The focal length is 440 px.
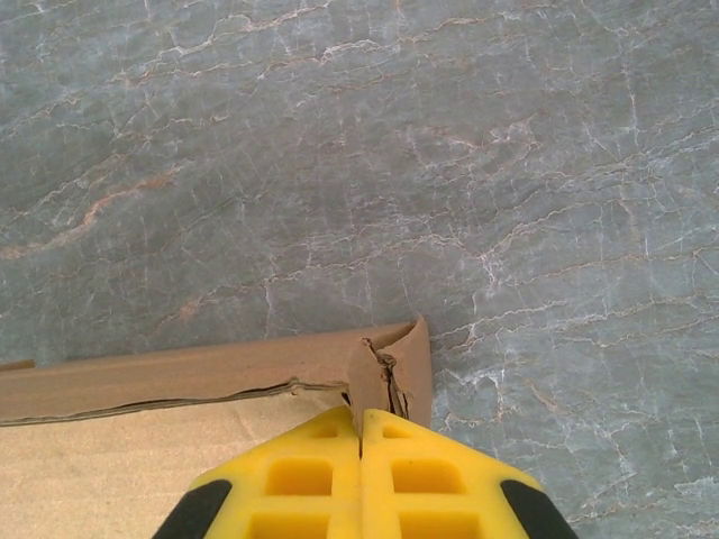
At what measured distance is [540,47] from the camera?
28.4 centimetres

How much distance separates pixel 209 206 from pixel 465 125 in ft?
0.616

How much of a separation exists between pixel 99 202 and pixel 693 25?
0.424 m

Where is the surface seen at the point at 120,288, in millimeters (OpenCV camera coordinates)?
(-181, 17, 324)

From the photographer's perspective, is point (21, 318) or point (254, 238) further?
point (21, 318)

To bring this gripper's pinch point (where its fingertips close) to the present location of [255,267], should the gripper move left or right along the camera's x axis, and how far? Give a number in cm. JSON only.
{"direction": "left", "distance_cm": 7.6}

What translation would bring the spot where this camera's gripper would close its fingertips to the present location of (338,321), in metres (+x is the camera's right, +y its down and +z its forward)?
(-0.017, 0.002, 0.197)

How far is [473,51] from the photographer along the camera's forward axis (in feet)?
0.958

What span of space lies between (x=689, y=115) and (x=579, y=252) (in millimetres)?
105

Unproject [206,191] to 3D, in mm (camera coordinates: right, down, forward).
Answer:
(-115, -54, 319)

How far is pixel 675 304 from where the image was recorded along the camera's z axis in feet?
0.830

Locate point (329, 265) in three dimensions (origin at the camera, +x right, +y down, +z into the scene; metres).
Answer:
(-0.023, 0.000, 0.295)

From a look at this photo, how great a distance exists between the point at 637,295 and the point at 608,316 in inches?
0.81

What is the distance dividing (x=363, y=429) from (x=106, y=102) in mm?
370

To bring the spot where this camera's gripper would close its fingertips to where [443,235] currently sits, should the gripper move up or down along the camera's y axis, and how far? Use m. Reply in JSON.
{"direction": "up", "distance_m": 0.055}

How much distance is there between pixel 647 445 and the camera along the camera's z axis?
0.814 ft

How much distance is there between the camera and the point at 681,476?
243 mm

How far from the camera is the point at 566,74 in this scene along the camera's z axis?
0.279 metres

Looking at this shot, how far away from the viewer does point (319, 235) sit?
0.981 ft

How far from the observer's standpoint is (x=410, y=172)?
0.956 feet

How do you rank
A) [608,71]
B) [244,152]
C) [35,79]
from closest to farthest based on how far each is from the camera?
[608,71], [244,152], [35,79]

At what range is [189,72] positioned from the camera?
33.3 cm

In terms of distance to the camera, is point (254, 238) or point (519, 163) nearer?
point (519, 163)

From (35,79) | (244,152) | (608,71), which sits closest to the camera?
(608,71)

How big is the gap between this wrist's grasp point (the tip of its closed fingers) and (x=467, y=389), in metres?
0.192

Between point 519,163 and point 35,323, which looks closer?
point 519,163

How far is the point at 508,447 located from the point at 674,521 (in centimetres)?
9.4
